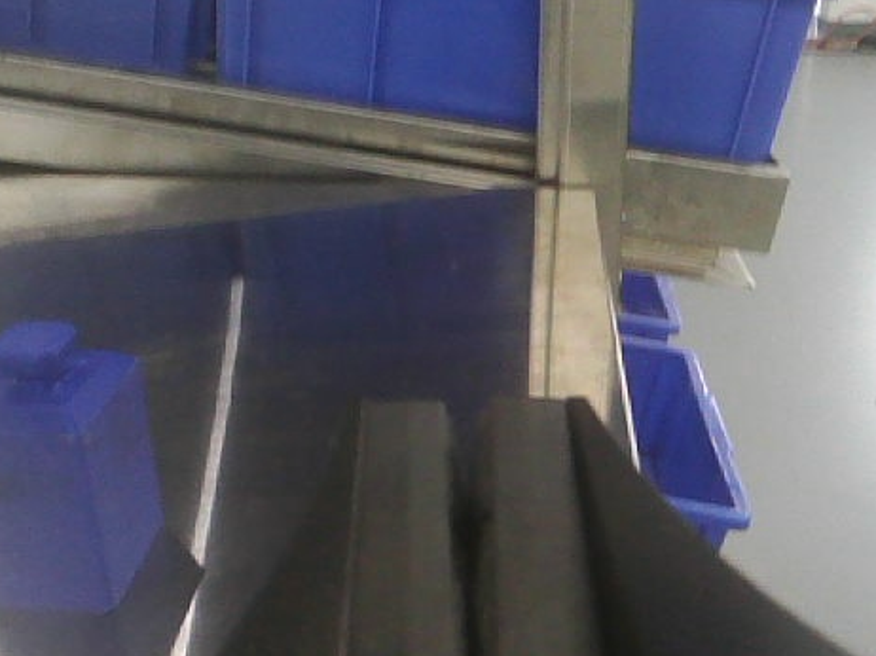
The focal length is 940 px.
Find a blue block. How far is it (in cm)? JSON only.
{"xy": [44, 442], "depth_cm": 27.7}
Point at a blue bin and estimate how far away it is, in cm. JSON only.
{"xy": [685, 448], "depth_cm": 118.5}
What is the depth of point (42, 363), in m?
0.285
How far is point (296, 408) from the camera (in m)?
0.410
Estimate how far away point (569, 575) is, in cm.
8.9
